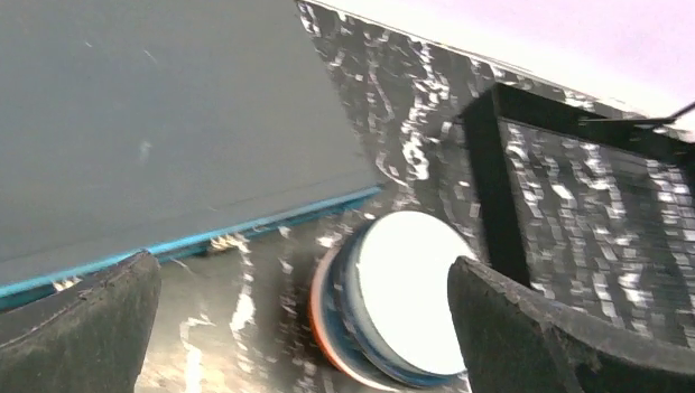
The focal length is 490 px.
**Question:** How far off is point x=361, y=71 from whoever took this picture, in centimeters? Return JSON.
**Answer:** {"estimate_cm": 54.2}

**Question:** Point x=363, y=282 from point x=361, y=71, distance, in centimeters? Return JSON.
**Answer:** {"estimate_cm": 30.9}

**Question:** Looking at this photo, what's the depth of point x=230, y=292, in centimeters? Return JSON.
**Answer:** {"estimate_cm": 37.3}

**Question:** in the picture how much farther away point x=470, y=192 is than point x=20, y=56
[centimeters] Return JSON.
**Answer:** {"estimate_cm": 21.9}

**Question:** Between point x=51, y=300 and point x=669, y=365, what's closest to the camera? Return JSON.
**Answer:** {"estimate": "point x=669, y=365"}

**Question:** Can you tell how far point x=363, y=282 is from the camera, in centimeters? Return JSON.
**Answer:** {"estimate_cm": 30.0}

